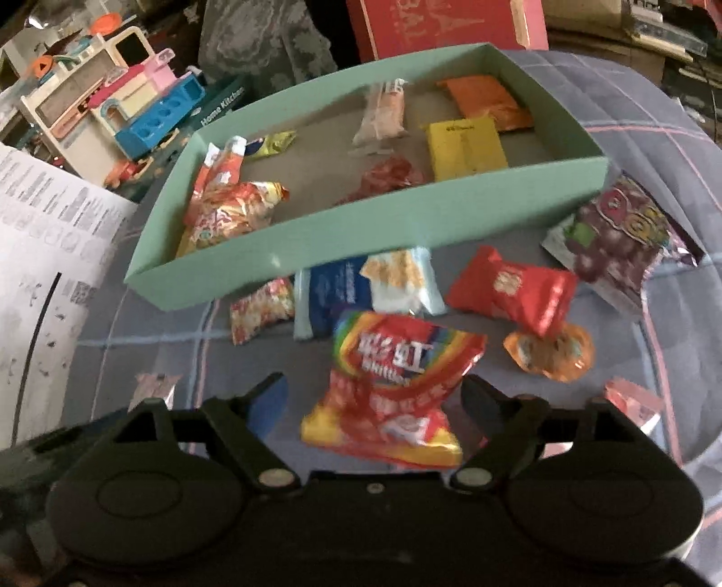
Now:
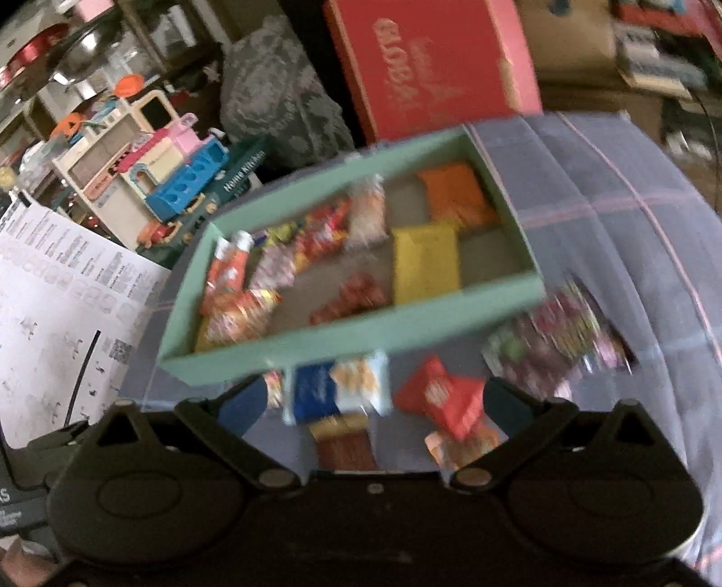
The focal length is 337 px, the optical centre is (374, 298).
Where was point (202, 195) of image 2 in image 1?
[176, 130]
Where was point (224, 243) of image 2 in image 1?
[214, 150]
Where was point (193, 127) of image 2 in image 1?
[170, 63]
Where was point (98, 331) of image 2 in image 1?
[59, 273]
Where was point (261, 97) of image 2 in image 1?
[244, 34]
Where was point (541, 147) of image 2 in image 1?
[558, 74]
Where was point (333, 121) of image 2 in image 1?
[320, 57]
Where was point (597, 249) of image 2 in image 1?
[633, 160]
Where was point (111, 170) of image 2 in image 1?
[81, 107]
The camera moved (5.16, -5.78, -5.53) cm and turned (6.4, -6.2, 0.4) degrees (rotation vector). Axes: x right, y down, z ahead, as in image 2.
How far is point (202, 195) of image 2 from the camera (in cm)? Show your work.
Same point in image 1: (176, 130)
Lens distortion: too large to triangulate
Estimated depth ≈ 81.2 cm
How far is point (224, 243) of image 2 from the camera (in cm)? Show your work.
Same point in image 1: (214, 150)
Lens distortion: too large to triangulate
Estimated depth ≈ 43.4 cm
